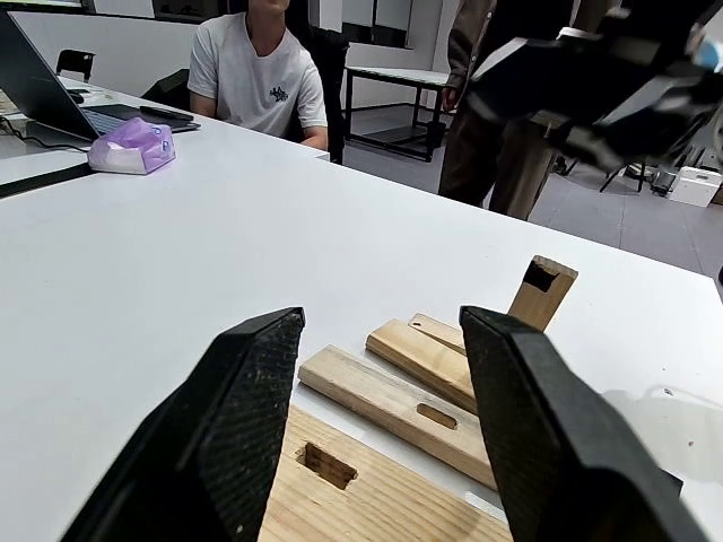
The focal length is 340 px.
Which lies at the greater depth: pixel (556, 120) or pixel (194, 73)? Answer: pixel (194, 73)
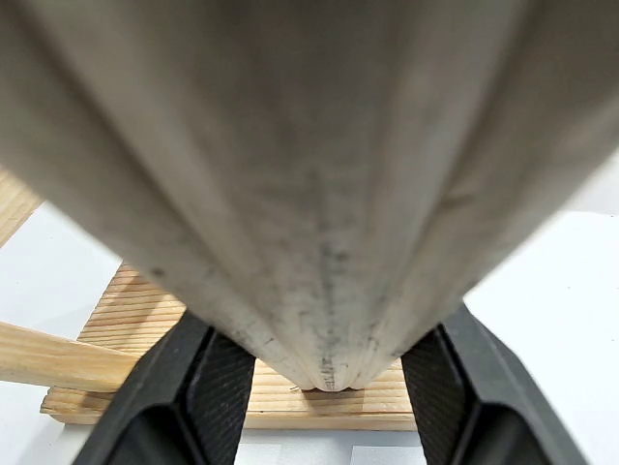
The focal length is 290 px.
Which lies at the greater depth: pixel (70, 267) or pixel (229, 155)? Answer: pixel (70, 267)
